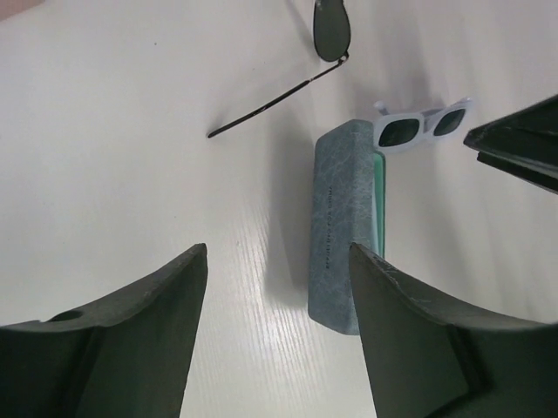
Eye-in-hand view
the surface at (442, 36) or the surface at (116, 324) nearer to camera surface at (116, 324)
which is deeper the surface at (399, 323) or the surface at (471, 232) surface at (471, 232)
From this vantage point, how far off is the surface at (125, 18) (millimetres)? 270
